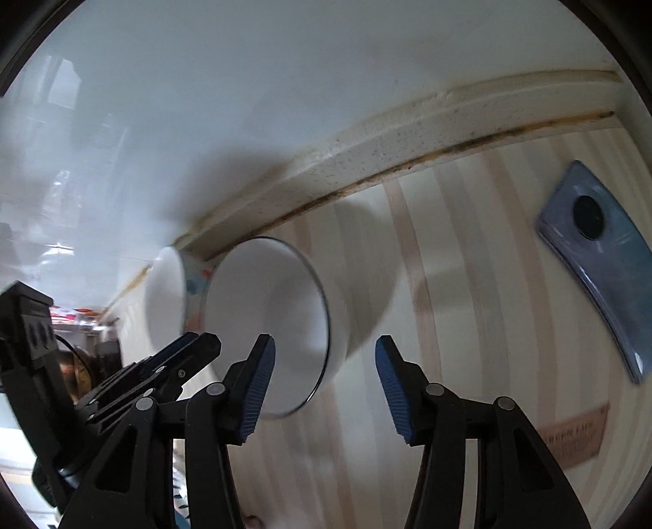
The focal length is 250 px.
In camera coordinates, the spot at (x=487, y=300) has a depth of 12.4 cm.
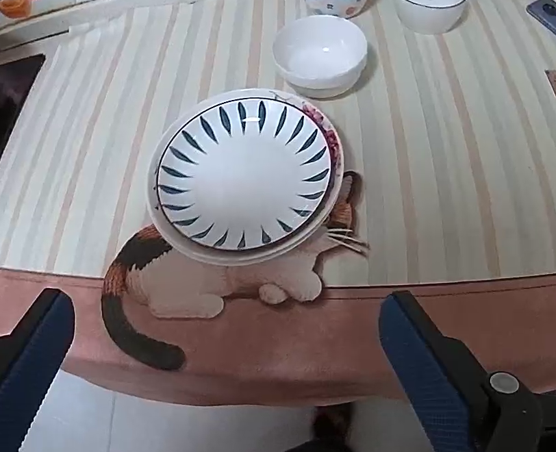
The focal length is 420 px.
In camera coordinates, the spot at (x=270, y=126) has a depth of 44.1 cm.
